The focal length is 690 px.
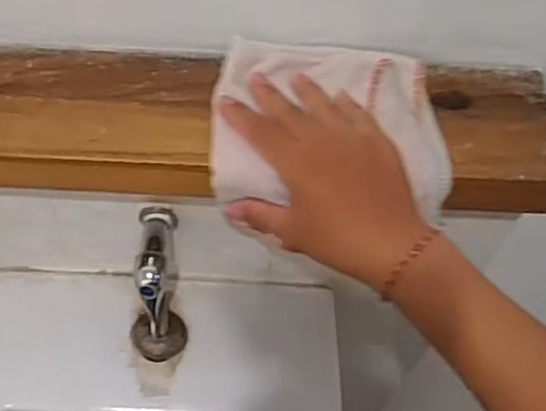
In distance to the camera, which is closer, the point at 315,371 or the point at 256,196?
the point at 256,196

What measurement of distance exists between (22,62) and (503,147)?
370 millimetres

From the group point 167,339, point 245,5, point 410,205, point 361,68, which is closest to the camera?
point 410,205

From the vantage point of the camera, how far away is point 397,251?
449 mm

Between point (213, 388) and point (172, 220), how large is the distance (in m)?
0.16

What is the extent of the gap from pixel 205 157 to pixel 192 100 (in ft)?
0.18

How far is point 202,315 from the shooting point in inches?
25.42

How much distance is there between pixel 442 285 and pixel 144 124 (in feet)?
0.78

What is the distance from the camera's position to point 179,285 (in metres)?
0.66

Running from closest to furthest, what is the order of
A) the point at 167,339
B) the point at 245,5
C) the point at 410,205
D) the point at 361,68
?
the point at 410,205 → the point at 361,68 → the point at 167,339 → the point at 245,5

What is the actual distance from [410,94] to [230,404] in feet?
1.00

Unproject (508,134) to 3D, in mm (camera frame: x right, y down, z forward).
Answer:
(169, -51, 536)

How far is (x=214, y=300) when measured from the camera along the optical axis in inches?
25.80

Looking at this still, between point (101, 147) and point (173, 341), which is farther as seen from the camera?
point (173, 341)

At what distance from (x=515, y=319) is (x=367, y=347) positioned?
1.671 feet

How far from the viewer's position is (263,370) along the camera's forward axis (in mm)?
635

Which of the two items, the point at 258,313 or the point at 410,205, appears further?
the point at 258,313

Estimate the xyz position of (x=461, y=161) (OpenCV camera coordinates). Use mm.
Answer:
(135, -31, 528)

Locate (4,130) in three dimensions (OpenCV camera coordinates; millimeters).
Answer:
(-200, -56, 493)

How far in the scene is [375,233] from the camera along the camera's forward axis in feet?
1.49

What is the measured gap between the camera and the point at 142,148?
49.9cm

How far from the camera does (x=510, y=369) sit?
0.43m

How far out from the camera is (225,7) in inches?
26.78
